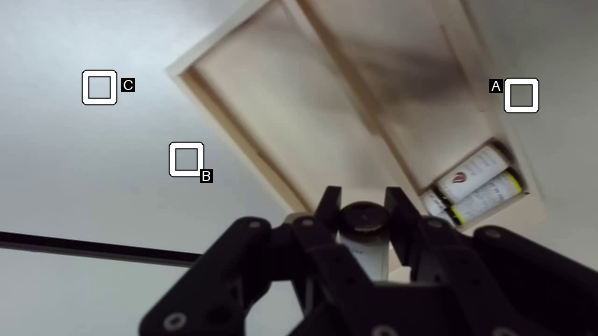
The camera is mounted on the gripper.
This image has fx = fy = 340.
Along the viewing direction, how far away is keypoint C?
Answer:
242 mm.
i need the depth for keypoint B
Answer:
275 mm.
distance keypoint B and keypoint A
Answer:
268 mm.
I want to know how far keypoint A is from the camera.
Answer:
266 mm.
